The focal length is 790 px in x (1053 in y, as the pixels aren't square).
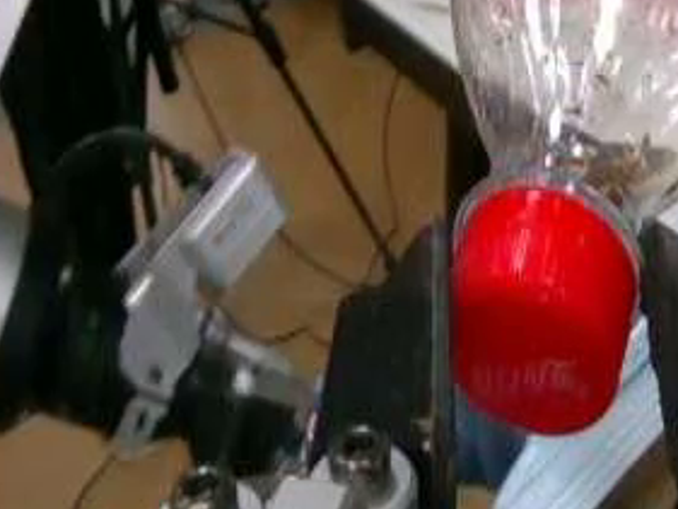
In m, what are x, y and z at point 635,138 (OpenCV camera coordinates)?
(0.054, -0.016, 0.136)

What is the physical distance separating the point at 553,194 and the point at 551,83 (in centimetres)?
1.9

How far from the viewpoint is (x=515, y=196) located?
0.131 m

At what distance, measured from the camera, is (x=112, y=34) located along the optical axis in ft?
4.281

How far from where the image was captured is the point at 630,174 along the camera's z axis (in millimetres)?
136

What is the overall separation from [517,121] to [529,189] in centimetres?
1.7

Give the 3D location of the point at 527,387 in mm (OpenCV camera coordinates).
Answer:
(32, 17, 131)

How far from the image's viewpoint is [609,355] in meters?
0.124

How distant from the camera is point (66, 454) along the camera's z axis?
5.542 ft

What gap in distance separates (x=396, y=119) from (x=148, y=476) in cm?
101.3

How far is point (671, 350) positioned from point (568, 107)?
3.8cm

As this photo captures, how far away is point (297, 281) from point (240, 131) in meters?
0.669

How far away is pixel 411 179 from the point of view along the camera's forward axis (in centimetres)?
196.7

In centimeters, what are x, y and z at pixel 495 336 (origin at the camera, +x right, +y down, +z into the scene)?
(2.6, 1.0, 12.8)

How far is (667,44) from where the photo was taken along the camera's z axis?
136 mm

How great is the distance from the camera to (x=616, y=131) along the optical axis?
13.6 centimetres

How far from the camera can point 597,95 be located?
0.450ft
